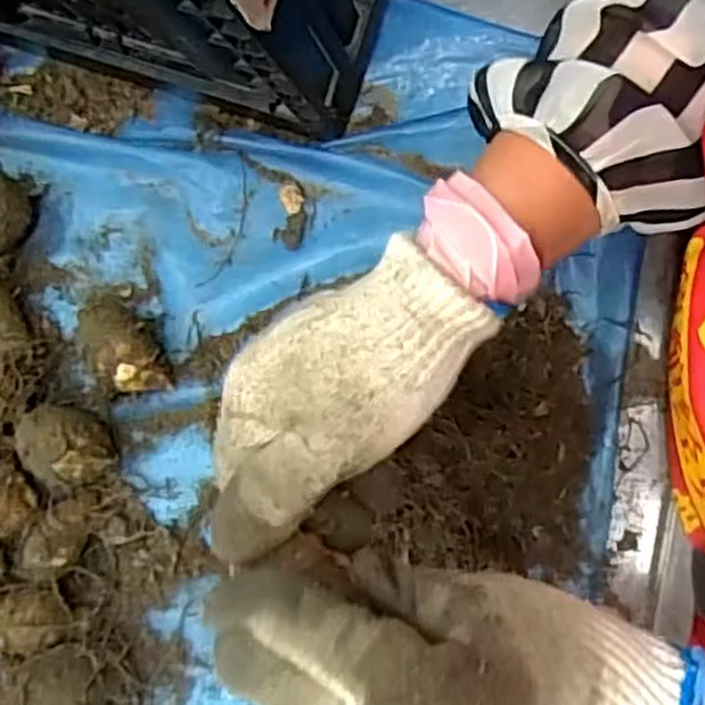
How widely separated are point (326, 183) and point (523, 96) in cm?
18.5

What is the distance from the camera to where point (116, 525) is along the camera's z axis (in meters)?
0.470

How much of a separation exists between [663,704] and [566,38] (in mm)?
261

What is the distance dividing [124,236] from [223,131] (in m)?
0.089

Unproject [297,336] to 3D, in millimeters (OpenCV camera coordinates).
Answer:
(-19, -7, 305)

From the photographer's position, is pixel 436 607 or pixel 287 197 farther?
pixel 287 197

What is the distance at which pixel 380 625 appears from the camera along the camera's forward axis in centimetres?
27.7

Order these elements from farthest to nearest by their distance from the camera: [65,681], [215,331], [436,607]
[215,331]
[65,681]
[436,607]

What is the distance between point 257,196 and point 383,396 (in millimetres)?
245

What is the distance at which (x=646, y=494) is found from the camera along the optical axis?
1.449 ft

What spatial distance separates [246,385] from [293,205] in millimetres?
211

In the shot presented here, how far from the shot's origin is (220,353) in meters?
0.481

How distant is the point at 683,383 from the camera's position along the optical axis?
363 mm

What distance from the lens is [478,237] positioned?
0.292 metres

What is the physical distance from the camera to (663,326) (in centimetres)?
45.5

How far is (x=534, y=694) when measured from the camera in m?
0.266

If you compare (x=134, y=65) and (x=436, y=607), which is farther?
(x=134, y=65)

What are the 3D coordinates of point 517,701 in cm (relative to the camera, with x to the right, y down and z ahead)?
(5.4, 11.1, 26.4)

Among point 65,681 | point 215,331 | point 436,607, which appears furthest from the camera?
point 215,331

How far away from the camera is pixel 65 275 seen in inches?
19.85

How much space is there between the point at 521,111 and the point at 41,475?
0.317 m

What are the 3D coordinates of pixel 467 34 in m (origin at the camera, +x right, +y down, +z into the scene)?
(0.071, -0.195, 0.477)

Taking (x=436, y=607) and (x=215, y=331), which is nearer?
(x=436, y=607)
